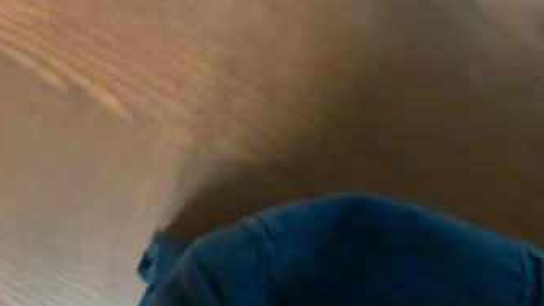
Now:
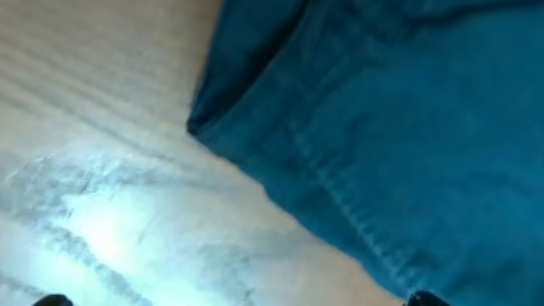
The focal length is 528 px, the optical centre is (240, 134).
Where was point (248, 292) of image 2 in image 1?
out of view
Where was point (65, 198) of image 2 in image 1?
out of view
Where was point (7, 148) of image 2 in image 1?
out of view
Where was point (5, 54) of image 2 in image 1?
out of view
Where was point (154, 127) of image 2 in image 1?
out of view
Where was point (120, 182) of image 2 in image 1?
out of view
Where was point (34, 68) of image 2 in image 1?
out of view
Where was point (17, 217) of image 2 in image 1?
out of view
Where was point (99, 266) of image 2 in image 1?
out of view
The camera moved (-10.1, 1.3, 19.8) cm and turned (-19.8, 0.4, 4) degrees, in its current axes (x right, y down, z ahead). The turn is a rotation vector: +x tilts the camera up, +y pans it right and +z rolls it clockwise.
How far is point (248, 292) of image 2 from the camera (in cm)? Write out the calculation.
Same point in image 1: out of view, so can't triangulate
Depth ≈ 24.3 cm
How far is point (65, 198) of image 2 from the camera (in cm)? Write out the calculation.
Same point in image 1: out of view, so can't triangulate
Depth ≈ 23.1 cm
